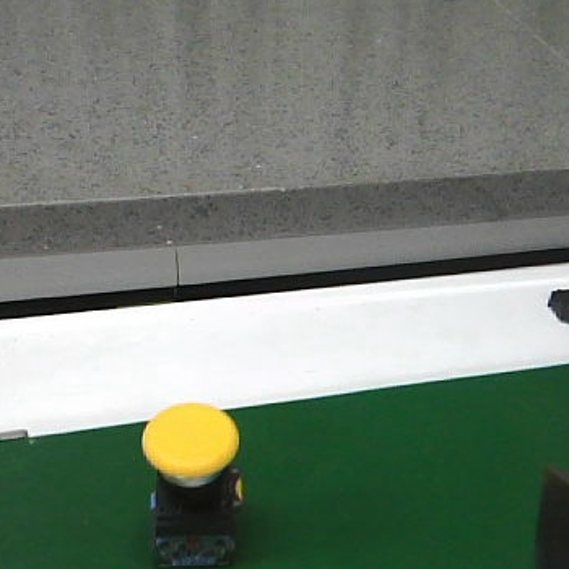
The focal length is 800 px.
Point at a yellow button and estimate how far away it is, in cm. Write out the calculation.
Position in the image: (191, 441)
Edges: (143, 440), (238, 440)
Apparent span = 238 - 143 = 95 px
Actual span: about 3.8 cm
Distance from the camera = focal length * actual span / apparent span = 800 * 3.8 / 95 = 32.0 cm
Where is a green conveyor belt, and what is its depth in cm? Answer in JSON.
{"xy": [389, 517], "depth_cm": 38.2}
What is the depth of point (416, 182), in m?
0.572
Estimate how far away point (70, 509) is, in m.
0.378
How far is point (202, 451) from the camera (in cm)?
32.1
